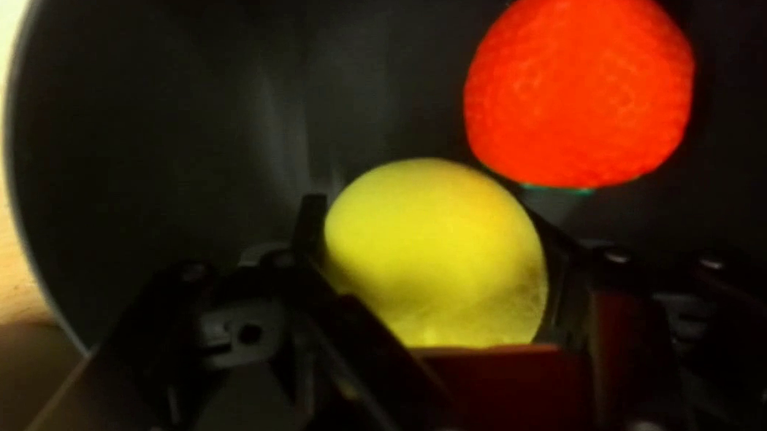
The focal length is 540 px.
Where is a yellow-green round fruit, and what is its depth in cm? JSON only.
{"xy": [436, 254], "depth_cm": 12.2}
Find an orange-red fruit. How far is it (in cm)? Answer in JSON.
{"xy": [578, 86], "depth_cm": 11.9}
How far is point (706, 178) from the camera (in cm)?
14.9
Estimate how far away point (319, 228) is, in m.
0.143
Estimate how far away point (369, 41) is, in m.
0.148
